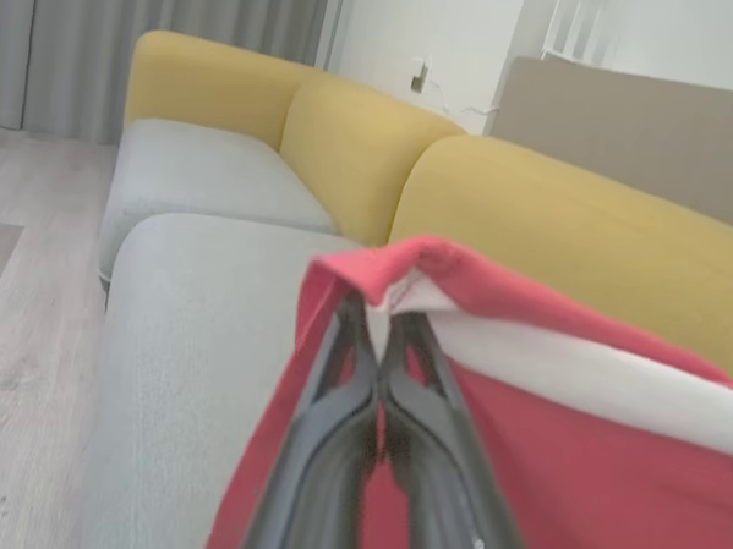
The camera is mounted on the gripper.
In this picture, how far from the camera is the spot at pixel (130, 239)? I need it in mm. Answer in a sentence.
Seen from the camera, the spot at pixel (130, 239) lies at a depth of 1238 millimeters.
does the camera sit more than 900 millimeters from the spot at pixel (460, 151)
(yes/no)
yes
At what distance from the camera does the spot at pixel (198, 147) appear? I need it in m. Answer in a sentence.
The spot at pixel (198, 147) has a depth from the camera of 2.000 meters.
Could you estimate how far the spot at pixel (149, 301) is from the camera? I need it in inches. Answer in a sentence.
From the viewpoint of this photo, the spot at pixel (149, 301) is 36.6 inches away.
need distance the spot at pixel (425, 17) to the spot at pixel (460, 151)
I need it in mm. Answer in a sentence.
The vector from the spot at pixel (425, 17) to the spot at pixel (460, 151) has a length of 1078 millimeters.
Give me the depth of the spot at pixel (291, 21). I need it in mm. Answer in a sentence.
The distance between the lens and the spot at pixel (291, 21) is 3320 millimeters.
